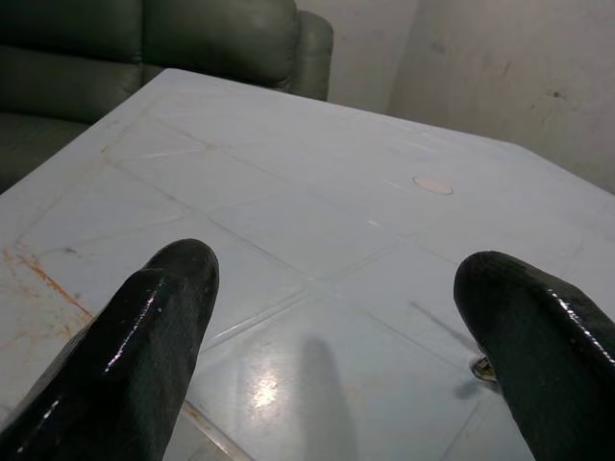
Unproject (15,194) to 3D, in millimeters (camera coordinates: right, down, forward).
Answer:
(-195, -22, 258)

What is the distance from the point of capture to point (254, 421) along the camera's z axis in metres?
0.156

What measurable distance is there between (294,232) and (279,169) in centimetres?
12.7

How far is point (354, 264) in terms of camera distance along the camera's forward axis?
276 mm

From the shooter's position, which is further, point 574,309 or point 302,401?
point 302,401

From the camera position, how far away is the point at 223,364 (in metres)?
0.177

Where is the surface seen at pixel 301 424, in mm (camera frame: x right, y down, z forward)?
(-4, 81, 160)

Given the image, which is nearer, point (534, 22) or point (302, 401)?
point (302, 401)

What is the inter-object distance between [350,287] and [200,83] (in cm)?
55.6

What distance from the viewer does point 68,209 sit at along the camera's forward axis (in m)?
0.257

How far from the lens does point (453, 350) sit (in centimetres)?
21.9

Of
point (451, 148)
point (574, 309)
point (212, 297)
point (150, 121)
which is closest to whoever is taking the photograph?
point (574, 309)

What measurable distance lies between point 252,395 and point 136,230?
0.142 meters

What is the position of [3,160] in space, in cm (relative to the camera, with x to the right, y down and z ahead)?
(-65.6, -14.1, 83.2)

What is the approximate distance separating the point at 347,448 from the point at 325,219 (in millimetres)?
199

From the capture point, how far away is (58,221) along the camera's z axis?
24.4 centimetres

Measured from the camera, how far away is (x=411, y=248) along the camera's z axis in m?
0.319

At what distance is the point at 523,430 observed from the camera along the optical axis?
0.076 m

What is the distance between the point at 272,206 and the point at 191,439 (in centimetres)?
20.8

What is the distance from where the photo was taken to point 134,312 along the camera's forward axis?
6.6 centimetres

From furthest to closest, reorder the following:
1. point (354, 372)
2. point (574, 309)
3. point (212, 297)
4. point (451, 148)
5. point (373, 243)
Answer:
point (451, 148), point (373, 243), point (354, 372), point (212, 297), point (574, 309)

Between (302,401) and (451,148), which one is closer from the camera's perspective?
(302,401)

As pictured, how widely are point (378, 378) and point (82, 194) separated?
235mm
